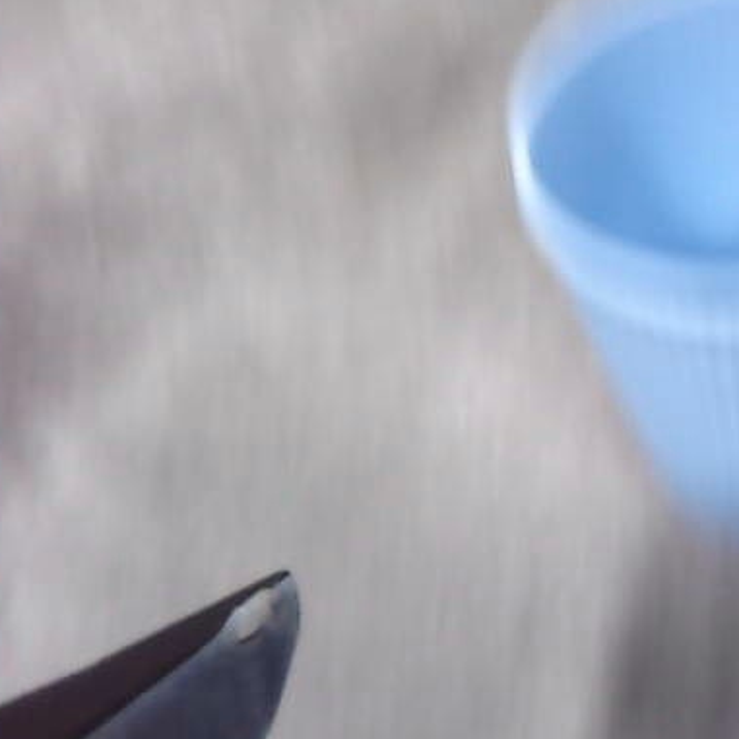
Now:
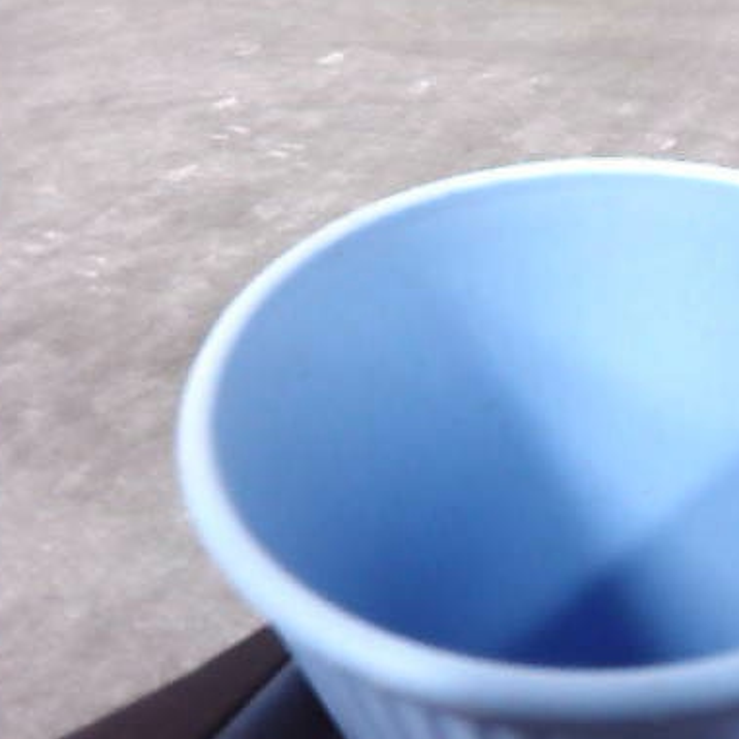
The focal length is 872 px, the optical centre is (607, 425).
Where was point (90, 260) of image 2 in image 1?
[211, 69]
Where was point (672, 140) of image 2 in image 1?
out of view
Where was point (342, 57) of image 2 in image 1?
out of view
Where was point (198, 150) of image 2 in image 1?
out of view
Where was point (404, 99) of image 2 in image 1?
out of view
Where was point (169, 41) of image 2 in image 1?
out of view
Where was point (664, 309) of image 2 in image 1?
out of view
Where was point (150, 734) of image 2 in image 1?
on the gripper
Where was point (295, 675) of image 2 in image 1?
on the gripper
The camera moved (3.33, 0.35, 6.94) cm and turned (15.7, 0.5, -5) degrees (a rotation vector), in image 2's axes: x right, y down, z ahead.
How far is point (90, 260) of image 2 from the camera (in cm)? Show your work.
Same point in image 1: (211, 69)
Lens distortion: small
With the camera's turn undone = (211, 69) rotated by (-15.7, -0.5, 5) degrees = (251, 294)
Parallax in x = 251 − 90 = 161 px
Pixels from centre = 251 − 607 = -356 px
Depth = (focal length × move right − pixels from centre × move ahead) ÷ parallax = (872 × 3.33 − (-356) × 6.94) ÷ 161 = (2903.76 − (-2470.64)) ÷ 161 = 5374.4 ÷ 161 = 33.4 cm
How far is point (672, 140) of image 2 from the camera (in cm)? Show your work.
Same point in image 1: out of view, so can't triangulate
Estimated depth ≈ 37.5 cm
